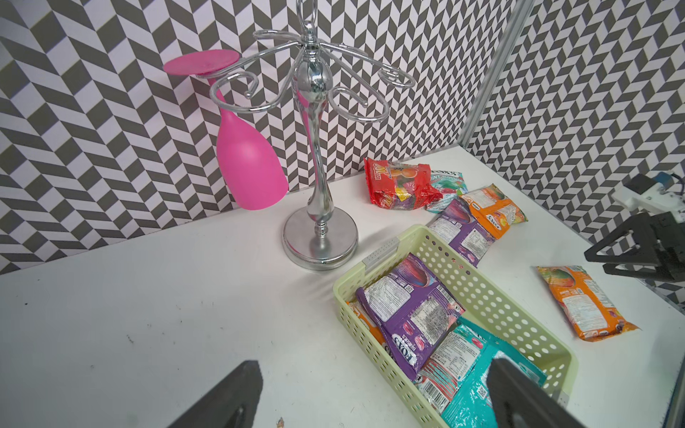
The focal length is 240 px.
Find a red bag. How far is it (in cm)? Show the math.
Position in the image: (400, 189)
Edges: (367, 182), (437, 189)
Span in the image = sqrt((437 - 367)^2 + (189 - 182)^2) = 70 px
Physical span: about 17.0 cm
Depth = focal length * physical span / span in the image = 240 * 17.0 / 70 = 58.3 cm
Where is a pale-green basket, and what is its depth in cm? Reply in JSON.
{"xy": [493, 309], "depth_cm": 38.4}
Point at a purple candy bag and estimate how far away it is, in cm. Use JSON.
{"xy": [407, 302], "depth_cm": 37.6}
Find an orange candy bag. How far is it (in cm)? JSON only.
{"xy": [595, 318], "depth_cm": 44.6}
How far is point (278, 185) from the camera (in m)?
0.36
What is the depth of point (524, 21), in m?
0.64
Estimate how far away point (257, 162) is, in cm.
32.4
